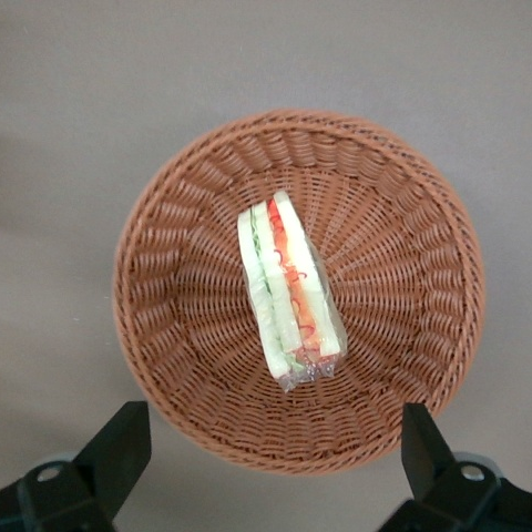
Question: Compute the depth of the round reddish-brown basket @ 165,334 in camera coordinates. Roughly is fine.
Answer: 37 cm.

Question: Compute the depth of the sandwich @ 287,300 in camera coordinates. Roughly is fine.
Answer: 28 cm.

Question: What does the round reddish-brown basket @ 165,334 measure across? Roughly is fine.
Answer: 29 cm.

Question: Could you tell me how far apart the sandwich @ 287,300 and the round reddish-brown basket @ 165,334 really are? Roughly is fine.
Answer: 15 cm.

